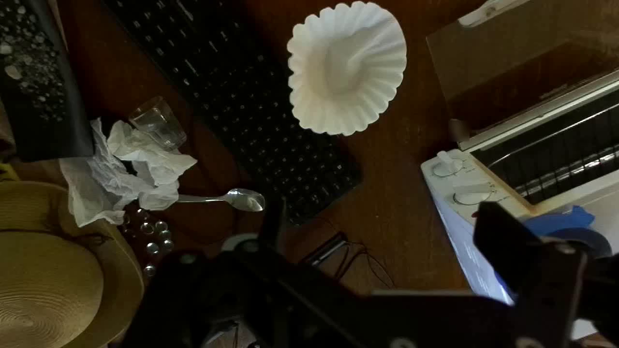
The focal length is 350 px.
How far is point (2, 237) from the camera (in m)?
0.48
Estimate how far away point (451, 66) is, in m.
0.49
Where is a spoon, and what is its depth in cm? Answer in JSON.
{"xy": [243, 198], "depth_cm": 54.4}
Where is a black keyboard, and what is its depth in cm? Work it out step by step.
Pixel: (194, 35)
Edges: (200, 117), (271, 57)
Size in the image = √((271 - 200)² + (117 - 57)²) = 93 px
True size ≈ 12.4 cm
Depth = focal length · true size / size in the image = 350 · 12.4 / 93 = 46.7 cm
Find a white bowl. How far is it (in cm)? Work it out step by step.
Pixel: (346, 45)
Edges: (292, 70), (404, 66)
Size in the image = √((404 - 292)² + (70 - 66)²) = 112 px
True size ≈ 14.2 cm
Depth = focal length · true size / size in the image = 350 · 14.2 / 112 = 44.4 cm
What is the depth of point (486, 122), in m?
0.53
